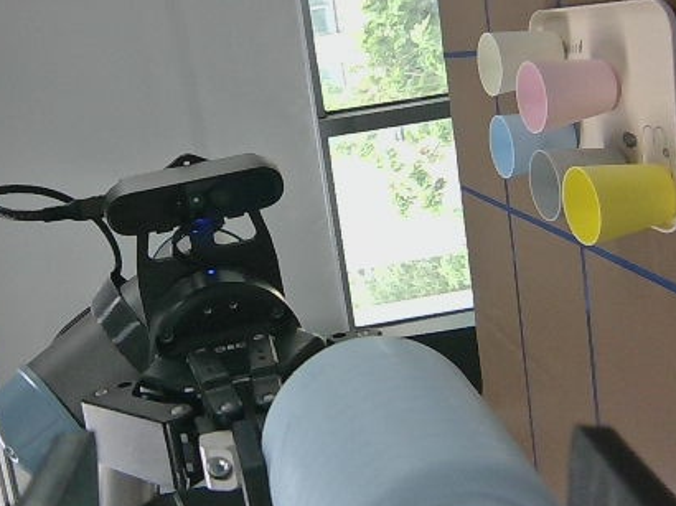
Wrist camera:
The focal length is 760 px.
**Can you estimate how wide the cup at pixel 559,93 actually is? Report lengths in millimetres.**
63 millimetres

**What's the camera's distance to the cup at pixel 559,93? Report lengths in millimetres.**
770 millimetres

